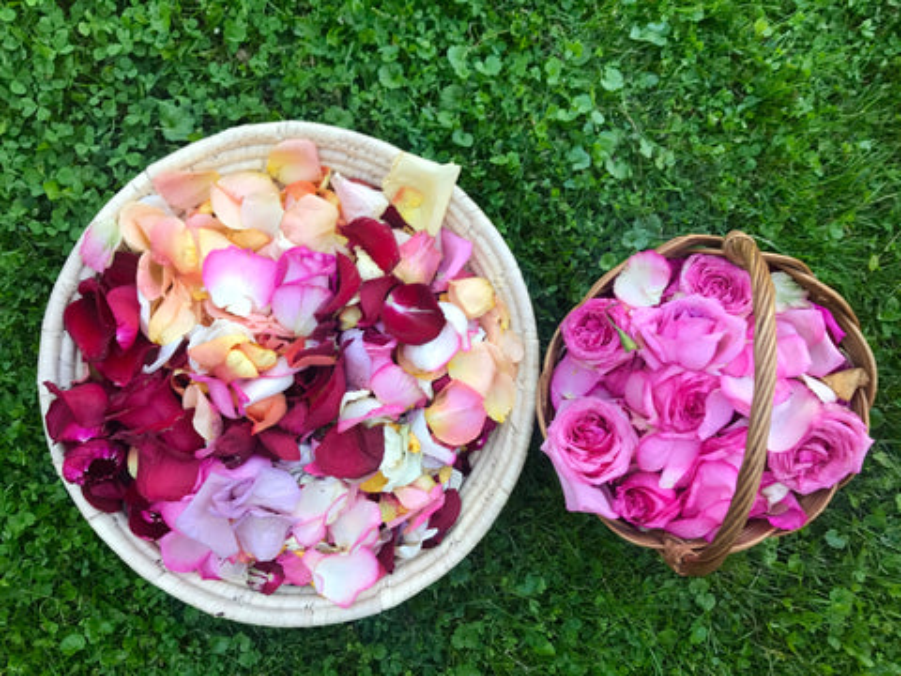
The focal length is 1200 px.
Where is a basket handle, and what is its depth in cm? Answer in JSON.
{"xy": [757, 415], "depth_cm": 77.1}
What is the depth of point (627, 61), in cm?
104.0
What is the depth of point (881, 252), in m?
1.061
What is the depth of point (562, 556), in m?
1.047
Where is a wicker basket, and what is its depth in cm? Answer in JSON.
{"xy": [477, 483], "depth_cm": 94.3}
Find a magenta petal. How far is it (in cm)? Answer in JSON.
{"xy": [350, 453], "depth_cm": 82.6}
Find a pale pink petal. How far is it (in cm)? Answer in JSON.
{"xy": [239, 280], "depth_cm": 81.9}
